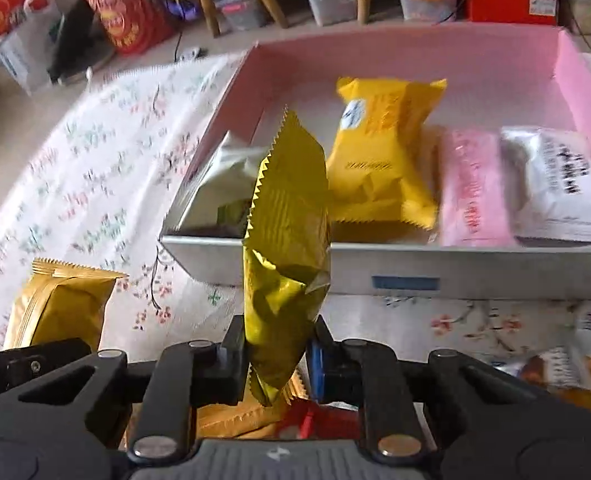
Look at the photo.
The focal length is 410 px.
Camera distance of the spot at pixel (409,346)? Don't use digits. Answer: eighteen centimetres
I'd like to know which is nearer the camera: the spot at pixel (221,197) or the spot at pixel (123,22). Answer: the spot at pixel (221,197)
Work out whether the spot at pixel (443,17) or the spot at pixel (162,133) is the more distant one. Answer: the spot at pixel (443,17)
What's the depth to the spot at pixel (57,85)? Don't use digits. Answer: one hundred thirty-three centimetres
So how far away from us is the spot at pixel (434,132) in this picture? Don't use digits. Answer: twenty-five centimetres
